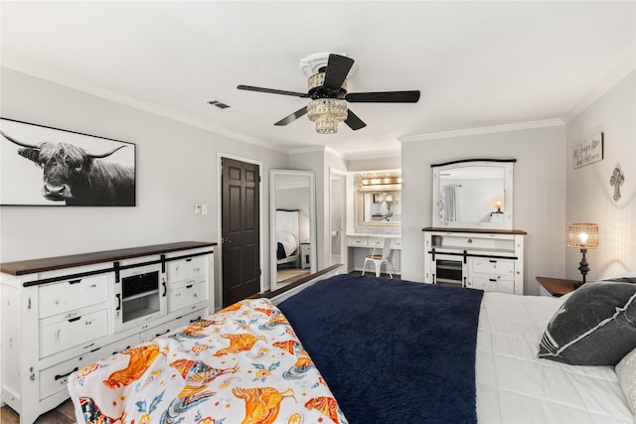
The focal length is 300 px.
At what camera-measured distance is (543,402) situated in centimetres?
100

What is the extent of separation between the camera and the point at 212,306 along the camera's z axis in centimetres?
326

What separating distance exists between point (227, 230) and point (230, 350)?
10.3 feet

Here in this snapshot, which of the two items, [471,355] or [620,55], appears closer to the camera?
[471,355]

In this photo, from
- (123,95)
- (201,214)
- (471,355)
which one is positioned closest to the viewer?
(471,355)

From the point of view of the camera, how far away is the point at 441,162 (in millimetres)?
4293

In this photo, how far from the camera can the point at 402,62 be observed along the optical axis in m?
2.17

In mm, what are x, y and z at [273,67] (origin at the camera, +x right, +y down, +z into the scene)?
(-332, -1088, 2238)

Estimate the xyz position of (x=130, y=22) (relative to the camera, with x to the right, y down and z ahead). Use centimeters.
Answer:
(-107, -109, 171)

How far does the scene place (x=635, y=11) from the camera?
1655 millimetres

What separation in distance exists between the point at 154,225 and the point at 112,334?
1128 mm

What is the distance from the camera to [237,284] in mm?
4211

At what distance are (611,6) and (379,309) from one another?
2101mm

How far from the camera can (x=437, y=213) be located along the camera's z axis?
14.0 feet

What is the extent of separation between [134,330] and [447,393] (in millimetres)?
2508

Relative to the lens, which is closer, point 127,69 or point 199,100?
point 127,69

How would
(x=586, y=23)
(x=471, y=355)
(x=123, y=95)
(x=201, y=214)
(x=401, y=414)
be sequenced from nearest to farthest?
(x=401, y=414)
(x=471, y=355)
(x=586, y=23)
(x=123, y=95)
(x=201, y=214)

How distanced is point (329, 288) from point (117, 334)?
5.67 ft

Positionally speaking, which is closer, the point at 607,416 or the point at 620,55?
the point at 607,416

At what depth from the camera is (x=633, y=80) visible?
7.20ft

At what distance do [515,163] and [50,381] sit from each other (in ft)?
16.7

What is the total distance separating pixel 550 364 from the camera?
123 centimetres

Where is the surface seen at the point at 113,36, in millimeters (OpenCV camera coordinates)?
(-1263, -1088, 1846)
